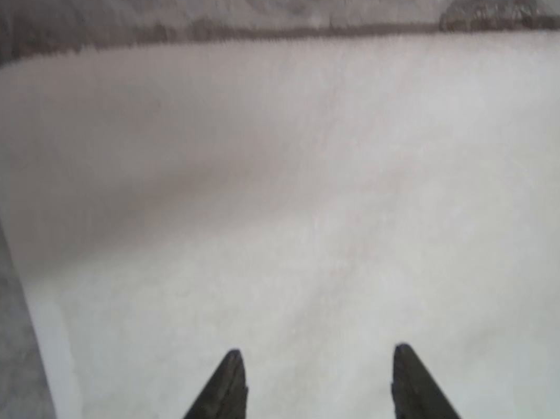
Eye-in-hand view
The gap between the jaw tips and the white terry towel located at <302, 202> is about 0.084 metres.
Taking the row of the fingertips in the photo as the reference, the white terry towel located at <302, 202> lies above it.
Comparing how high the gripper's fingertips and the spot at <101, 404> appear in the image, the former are higher.
